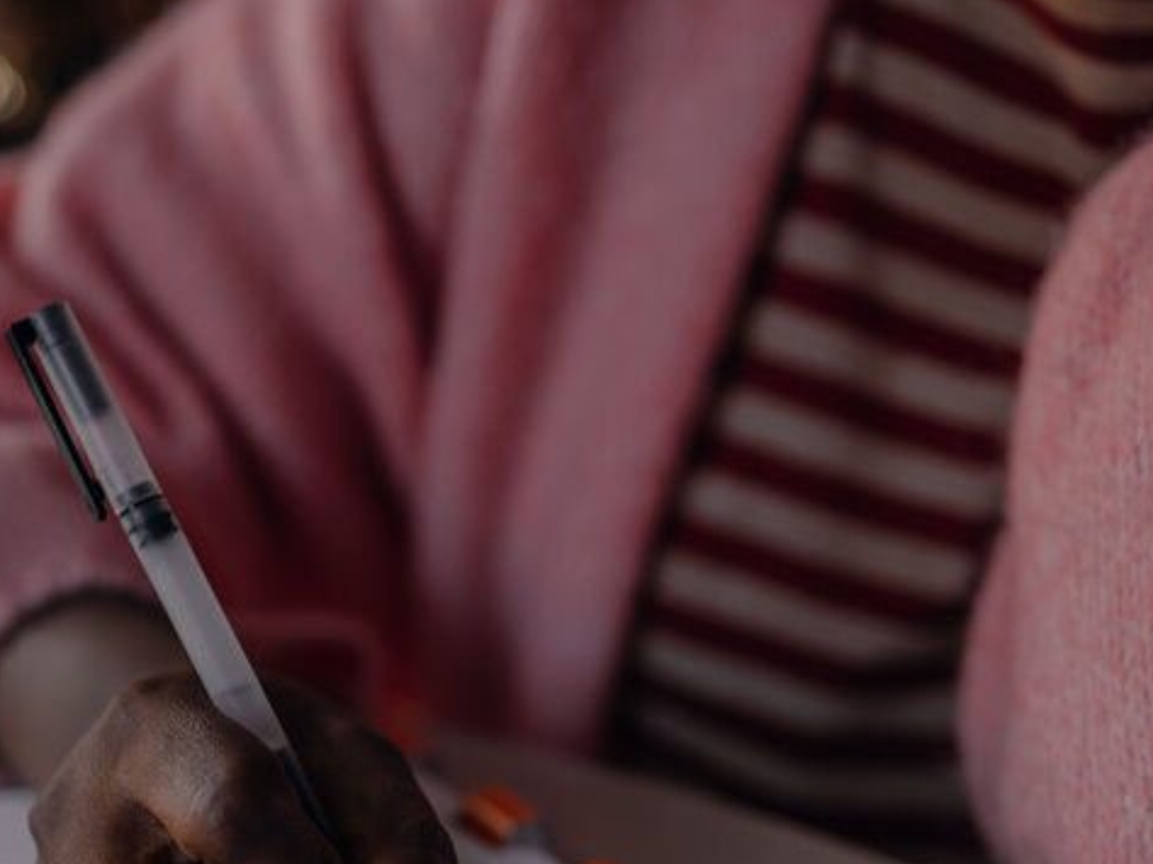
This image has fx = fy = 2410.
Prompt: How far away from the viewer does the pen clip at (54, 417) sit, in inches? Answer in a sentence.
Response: The pen clip at (54, 417) sits 15.6 inches from the camera.

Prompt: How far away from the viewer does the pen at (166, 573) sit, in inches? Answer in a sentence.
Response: The pen at (166, 573) sits 15.5 inches from the camera.

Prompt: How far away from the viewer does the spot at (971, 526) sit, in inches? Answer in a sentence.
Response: The spot at (971, 526) sits 21.7 inches from the camera.

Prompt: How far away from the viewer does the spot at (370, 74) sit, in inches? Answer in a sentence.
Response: The spot at (370, 74) sits 22.3 inches from the camera.

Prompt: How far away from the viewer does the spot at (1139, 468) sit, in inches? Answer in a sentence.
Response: The spot at (1139, 468) sits 15.5 inches from the camera.

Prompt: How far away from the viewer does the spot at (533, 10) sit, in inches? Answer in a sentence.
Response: The spot at (533, 10) sits 21.0 inches from the camera.

